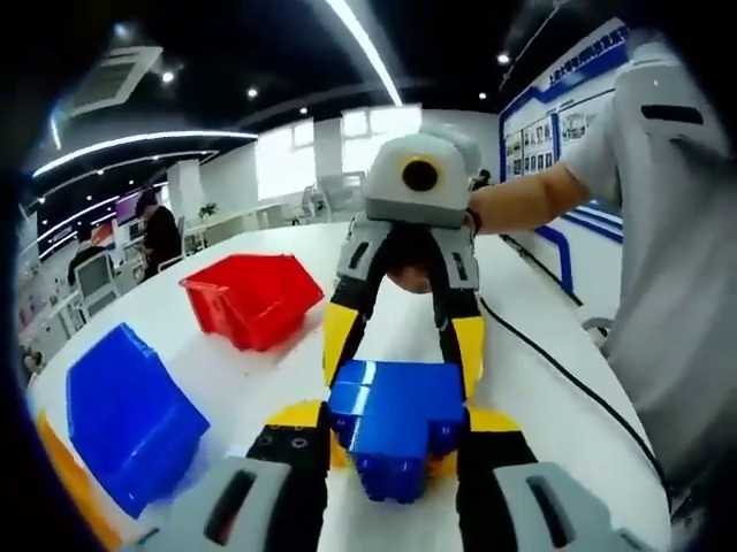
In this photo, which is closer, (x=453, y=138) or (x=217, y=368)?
(x=453, y=138)

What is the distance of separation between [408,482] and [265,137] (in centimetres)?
585.1

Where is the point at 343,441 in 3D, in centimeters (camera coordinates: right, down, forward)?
(-2.0, 6.7, 9.8)

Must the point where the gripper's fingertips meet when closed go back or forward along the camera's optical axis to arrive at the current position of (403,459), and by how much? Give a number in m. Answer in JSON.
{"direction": "back", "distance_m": 0.045}

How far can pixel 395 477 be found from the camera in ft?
0.272

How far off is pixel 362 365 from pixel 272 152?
5594 mm

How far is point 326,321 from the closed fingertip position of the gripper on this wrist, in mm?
51

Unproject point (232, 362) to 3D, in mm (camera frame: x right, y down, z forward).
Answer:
(-168, 72, 220)

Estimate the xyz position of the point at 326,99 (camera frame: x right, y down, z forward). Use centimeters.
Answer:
(-102.1, -341.2, 305.5)

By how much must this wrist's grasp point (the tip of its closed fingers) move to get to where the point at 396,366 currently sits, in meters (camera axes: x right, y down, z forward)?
(0.008, -0.013, 0.002)

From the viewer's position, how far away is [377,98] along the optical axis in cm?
338.1

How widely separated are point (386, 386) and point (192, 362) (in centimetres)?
25.4

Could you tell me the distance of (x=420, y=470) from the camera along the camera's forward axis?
0.263 ft

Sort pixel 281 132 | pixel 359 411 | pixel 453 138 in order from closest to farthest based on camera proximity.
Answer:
1. pixel 359 411
2. pixel 453 138
3. pixel 281 132

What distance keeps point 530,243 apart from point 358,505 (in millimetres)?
3653

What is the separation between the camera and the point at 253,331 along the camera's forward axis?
214 mm

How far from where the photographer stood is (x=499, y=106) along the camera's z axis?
123.89 inches

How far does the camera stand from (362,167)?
4323 mm

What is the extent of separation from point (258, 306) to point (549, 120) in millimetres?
3415

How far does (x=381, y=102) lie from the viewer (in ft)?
11.732

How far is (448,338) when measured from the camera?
0.141 m

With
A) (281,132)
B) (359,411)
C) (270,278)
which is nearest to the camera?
(359,411)

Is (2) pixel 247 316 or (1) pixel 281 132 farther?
(1) pixel 281 132

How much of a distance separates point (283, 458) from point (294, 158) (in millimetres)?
5380

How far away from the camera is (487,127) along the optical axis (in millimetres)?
3568

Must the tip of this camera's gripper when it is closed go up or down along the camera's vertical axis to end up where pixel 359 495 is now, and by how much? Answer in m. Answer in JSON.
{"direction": "down", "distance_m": 0.069}
